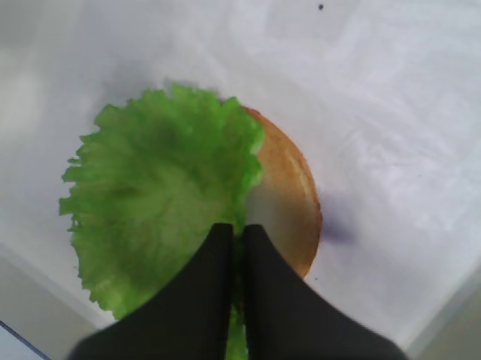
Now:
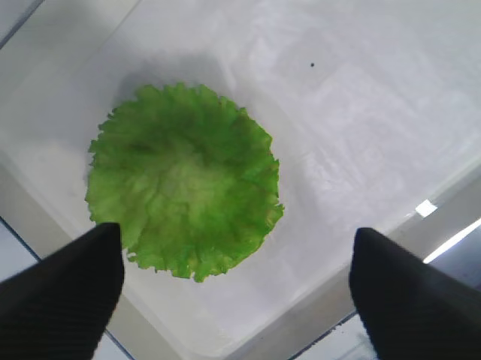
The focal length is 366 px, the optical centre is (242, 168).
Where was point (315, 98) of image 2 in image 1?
[338, 51]
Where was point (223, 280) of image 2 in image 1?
hidden
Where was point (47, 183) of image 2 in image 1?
[46, 261]
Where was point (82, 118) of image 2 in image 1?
[58, 174]
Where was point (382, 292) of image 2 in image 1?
on the gripper
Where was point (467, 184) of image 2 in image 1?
out of view
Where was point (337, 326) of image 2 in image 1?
out of view
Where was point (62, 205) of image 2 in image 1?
[68, 283]
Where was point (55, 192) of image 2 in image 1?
[57, 270]
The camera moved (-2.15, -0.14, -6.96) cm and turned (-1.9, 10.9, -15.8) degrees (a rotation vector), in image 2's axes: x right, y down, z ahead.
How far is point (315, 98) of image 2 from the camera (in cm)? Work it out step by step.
Match in image 1: (338, 51)
Lens distortion: small
With the camera's turn undone = (338, 51) rotated by (1.9, -10.9, 15.8) degrees = (296, 63)
Parallax in y = 63 - 98 = -35 px
Pixels from centre = 63 - 168 = -105 px
Depth = (focal length · move down - pixels from centre · move ahead) / parallax = (366 · (-0.14) - (-105) · (-6.96)) / (-35) = (-51.24 - 730.8) / (-35) = -782.04 / (-35) = 22.3 cm
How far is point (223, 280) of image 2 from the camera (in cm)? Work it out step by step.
Match in image 1: hidden, so can't triangulate
Estimated depth ≈ 24.7 cm
